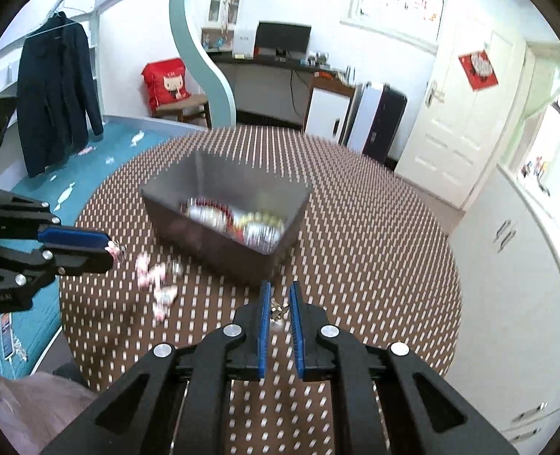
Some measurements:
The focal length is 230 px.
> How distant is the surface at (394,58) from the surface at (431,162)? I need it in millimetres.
1012
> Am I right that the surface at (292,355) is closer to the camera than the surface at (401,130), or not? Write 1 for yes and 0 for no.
1
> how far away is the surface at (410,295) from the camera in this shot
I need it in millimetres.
219
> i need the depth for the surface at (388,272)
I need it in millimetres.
238
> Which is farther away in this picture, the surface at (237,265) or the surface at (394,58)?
surface at (394,58)
